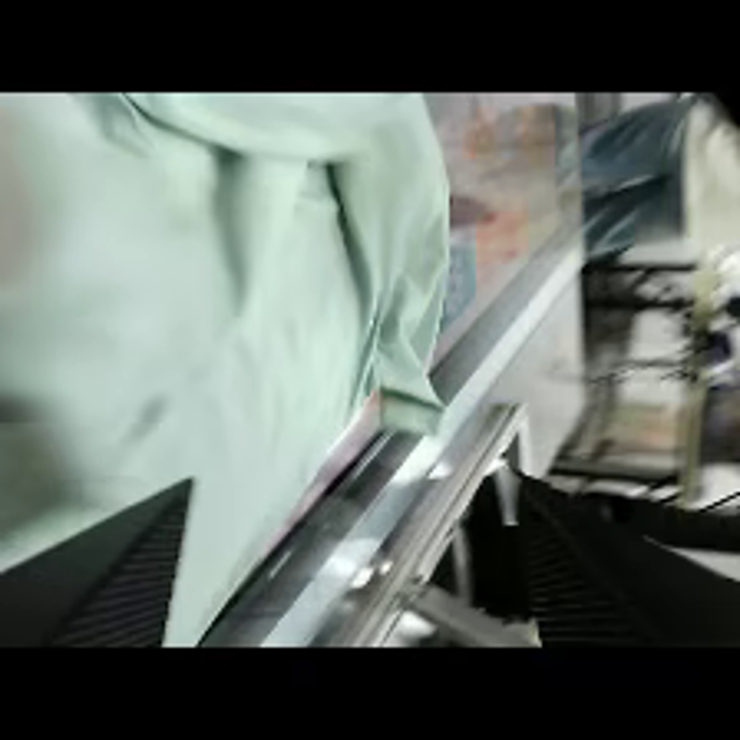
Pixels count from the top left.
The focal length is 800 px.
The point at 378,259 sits 0.53 m from the camera.
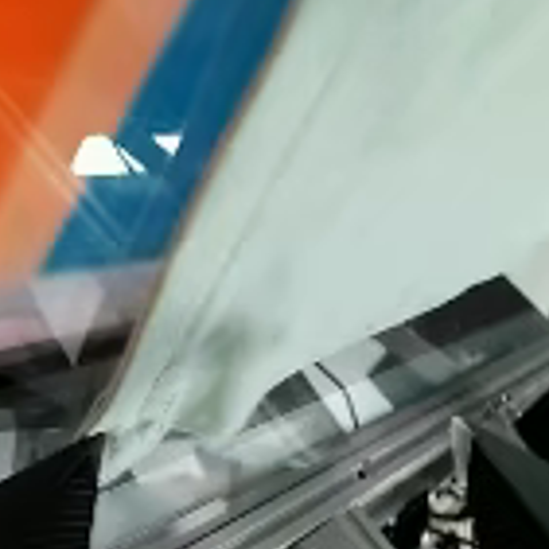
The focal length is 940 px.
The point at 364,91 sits 0.16 m from the camera.
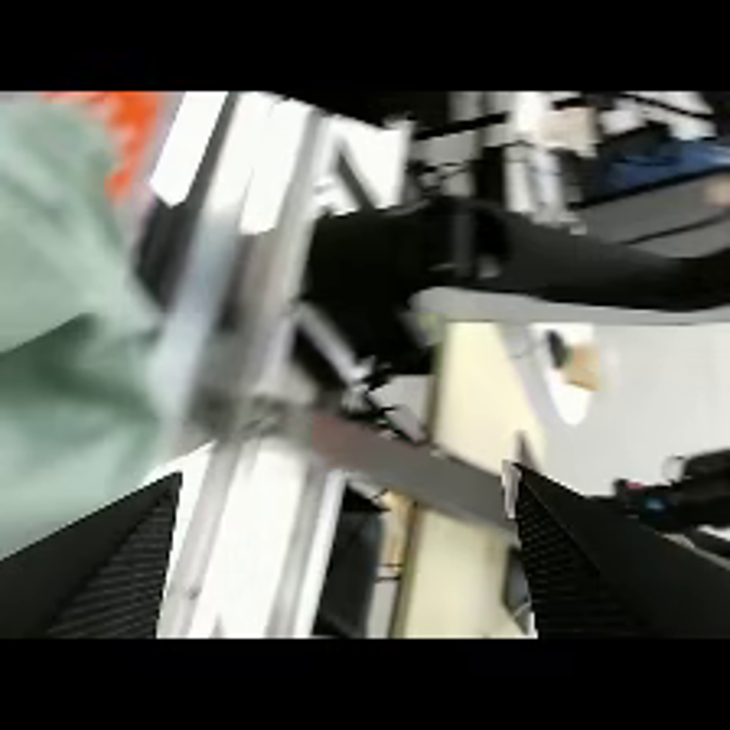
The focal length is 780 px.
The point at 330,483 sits 0.15 m from the camera.
